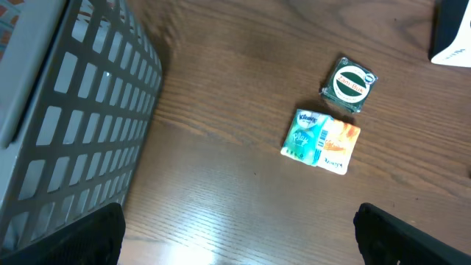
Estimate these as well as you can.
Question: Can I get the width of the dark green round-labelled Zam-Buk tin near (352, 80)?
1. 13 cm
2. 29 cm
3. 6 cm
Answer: 3. 6 cm

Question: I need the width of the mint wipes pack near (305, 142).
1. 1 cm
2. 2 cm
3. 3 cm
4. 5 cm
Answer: 4. 5 cm

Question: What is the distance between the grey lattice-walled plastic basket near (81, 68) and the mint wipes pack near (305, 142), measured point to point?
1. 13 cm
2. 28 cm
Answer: 2. 28 cm

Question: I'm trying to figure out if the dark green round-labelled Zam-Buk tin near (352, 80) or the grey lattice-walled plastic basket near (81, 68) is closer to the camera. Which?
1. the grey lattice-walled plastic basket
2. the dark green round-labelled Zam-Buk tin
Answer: 1. the grey lattice-walled plastic basket

